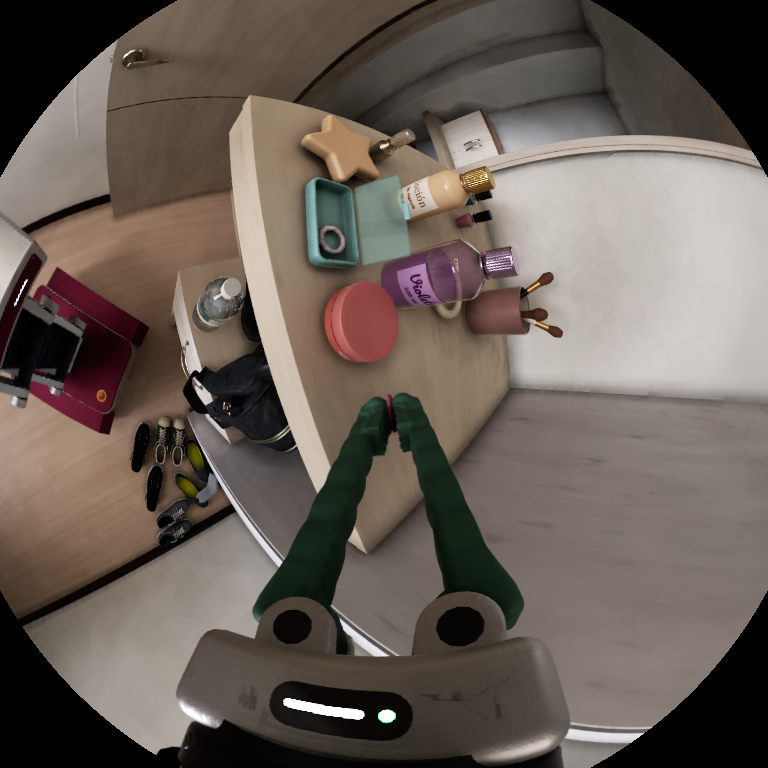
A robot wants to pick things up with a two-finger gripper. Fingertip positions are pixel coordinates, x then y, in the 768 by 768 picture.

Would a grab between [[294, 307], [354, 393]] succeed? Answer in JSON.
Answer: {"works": false, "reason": "slips"}

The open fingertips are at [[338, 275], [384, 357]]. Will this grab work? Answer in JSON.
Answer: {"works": true}

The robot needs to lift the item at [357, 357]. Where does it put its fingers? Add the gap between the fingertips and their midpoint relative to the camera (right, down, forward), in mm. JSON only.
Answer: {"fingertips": [[348, 273], [366, 374]], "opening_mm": 85, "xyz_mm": [-22, -49, 210]}

